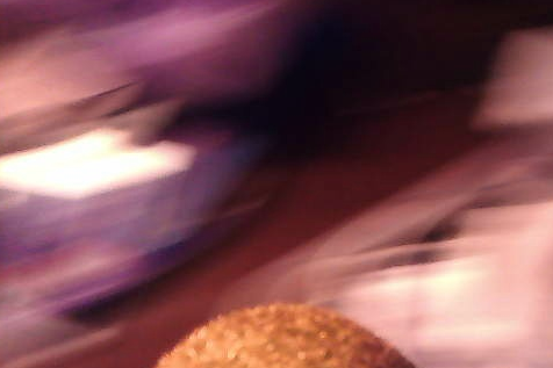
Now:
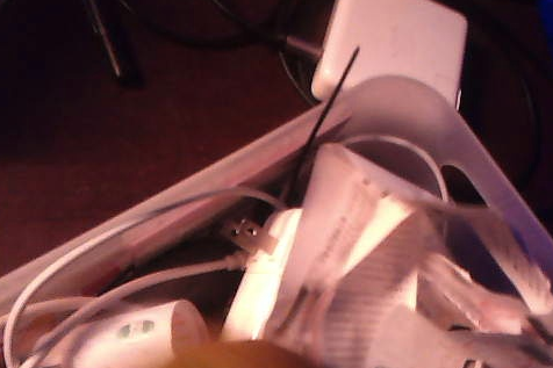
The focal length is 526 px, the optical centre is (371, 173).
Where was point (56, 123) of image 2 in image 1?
[342, 137]
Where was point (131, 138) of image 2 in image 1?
[389, 149]
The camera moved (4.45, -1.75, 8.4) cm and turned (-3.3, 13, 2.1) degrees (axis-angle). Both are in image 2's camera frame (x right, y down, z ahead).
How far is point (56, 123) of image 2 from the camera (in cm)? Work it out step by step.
Match in image 1: (342, 137)
Lens distortion: small
Without the rotation = (342, 137) rotated by (3.3, -13, -2.1) degrees = (216, 108)
Shift in x = 216 - 56 = 160 px
Pixels from centre = 216 - 371 = -155 px
Depth = (focal length * move right - pixels from centre * move ahead) / shift = (526 * 4.45 - (-155) * 8.4) / 160 = (2340.7 - (-1302)) / 160 = 3642.7 / 160 = 22.8 cm
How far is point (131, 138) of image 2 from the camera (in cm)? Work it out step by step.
Match in image 1: (389, 149)
Lens distortion: small
Without the rotation = (389, 149) rotated by (3.3, -13, -2.1) degrees = (267, 119)
Shift in x = 267 - 131 = 136 px
Pixels from centre = 267 - 371 = -104 px
Depth = (focal length * move right - pixels from centre * move ahead) / shift = (526 * 4.45 - (-104) * 8.4) / 136 = (2340.7 - (-873.6)) / 136 = 3214.3 / 136 = 23.6 cm
